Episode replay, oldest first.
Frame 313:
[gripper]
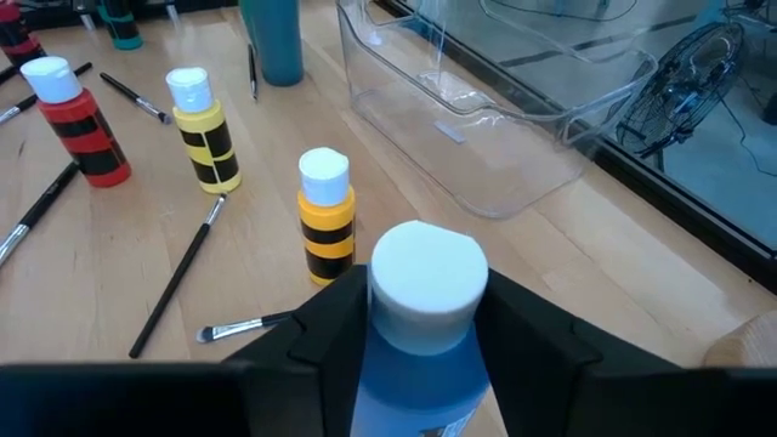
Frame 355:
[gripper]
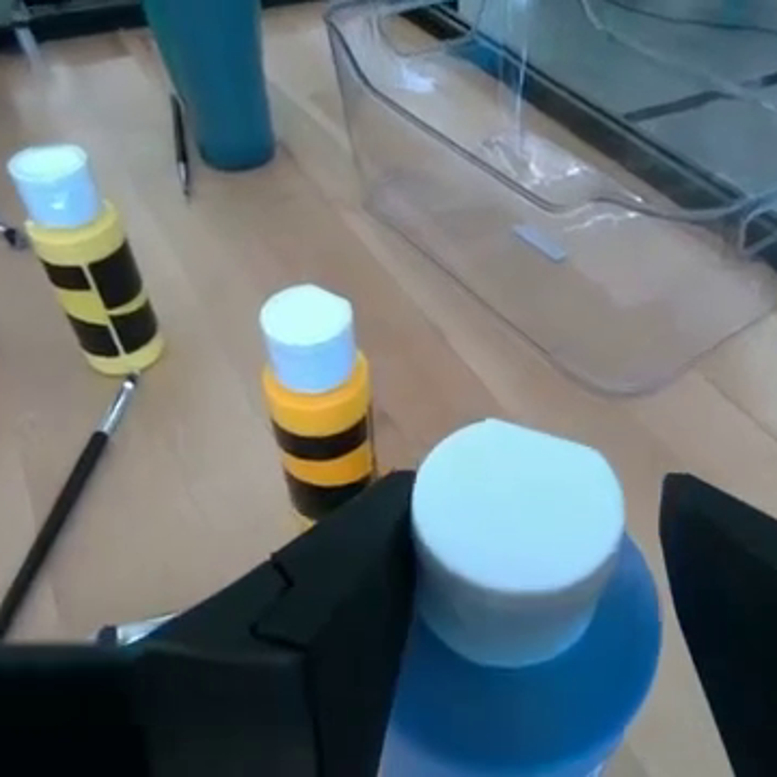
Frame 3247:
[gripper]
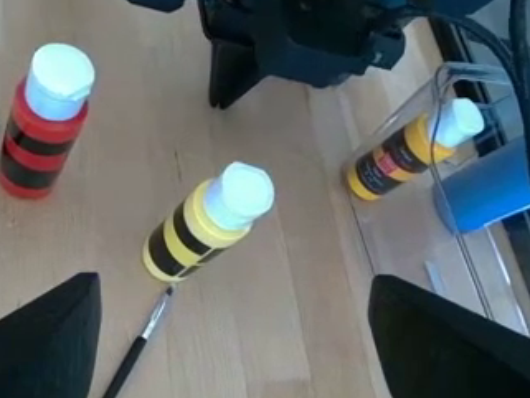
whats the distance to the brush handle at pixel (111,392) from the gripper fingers 19.0 cm
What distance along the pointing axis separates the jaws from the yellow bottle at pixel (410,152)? 25.4 cm
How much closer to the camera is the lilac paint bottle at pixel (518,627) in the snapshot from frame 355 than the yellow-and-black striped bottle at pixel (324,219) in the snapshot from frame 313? 13.6 cm
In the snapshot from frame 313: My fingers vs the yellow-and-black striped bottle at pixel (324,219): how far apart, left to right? 4.6 cm left
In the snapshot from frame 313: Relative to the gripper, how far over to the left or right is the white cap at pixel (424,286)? 0.2 cm left
